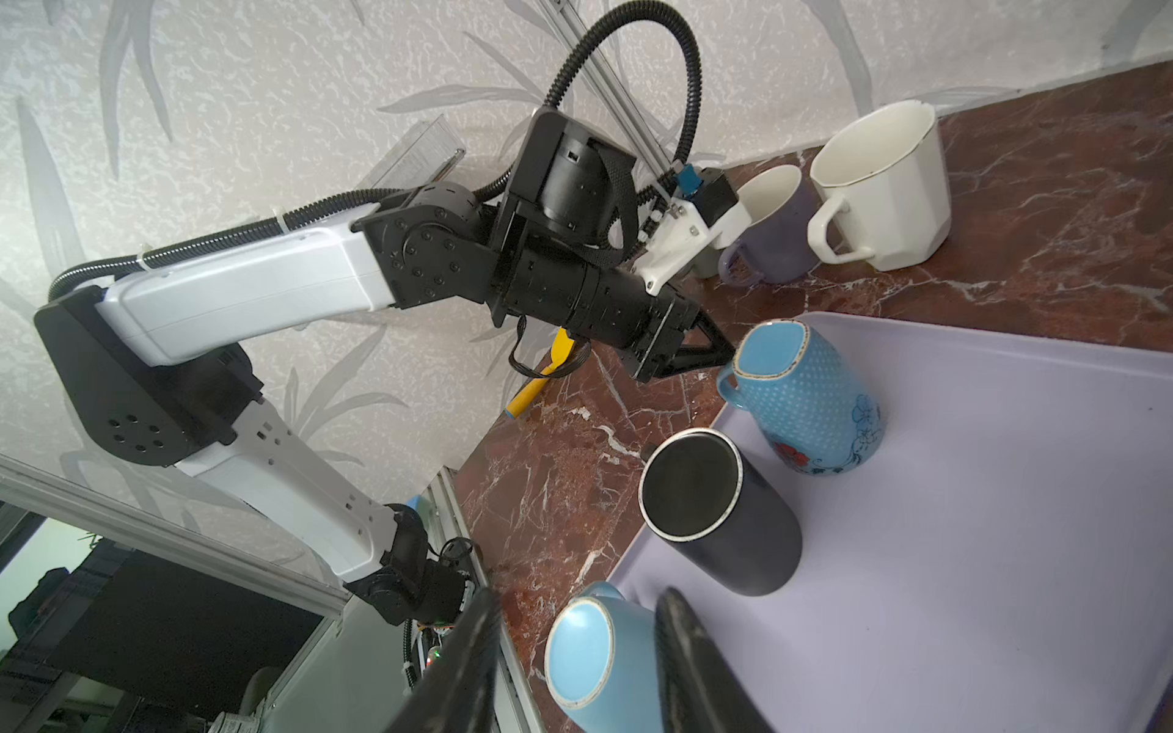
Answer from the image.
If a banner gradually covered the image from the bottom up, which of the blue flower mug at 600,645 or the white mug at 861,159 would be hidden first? the blue flower mug
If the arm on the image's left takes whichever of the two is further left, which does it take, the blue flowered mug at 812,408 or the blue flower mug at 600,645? the blue flower mug
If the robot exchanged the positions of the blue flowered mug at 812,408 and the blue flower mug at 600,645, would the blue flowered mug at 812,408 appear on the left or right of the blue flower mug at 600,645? left
